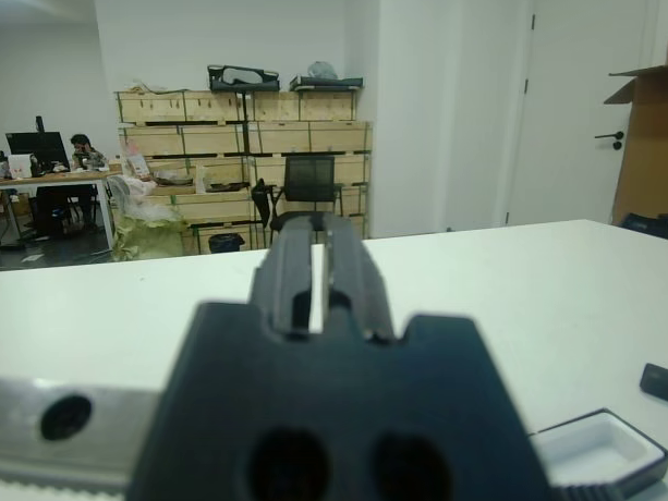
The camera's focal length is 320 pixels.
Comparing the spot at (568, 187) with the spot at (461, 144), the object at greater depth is the spot at (461, 144).
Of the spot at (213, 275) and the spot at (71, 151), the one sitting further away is the spot at (71, 151).
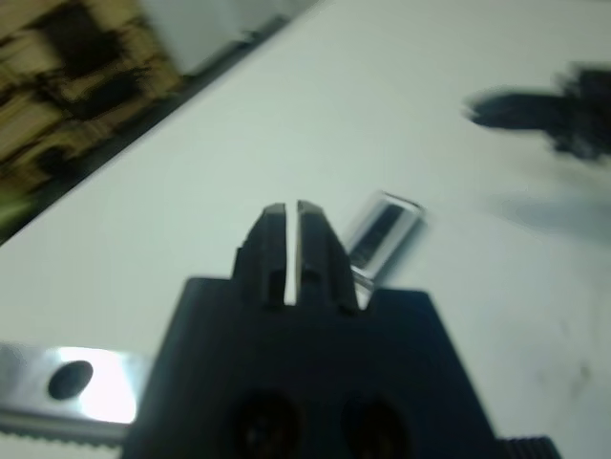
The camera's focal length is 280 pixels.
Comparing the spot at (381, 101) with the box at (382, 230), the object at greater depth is the spot at (381, 101).
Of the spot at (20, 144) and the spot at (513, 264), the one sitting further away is the spot at (20, 144).
